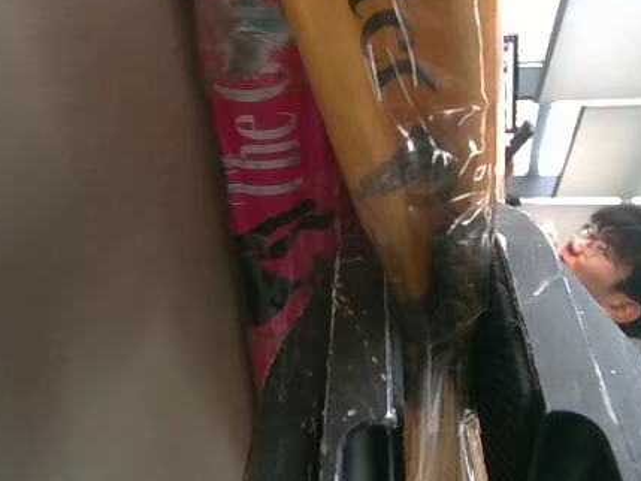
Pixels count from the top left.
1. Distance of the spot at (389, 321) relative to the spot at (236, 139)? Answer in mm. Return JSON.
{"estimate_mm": 50}
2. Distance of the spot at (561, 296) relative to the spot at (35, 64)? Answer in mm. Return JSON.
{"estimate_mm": 73}
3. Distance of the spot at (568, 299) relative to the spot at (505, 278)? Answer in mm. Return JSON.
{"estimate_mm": 7}
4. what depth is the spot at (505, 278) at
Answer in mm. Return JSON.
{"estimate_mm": 68}
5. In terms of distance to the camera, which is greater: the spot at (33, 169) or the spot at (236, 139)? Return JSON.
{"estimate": "spot at (236, 139)"}
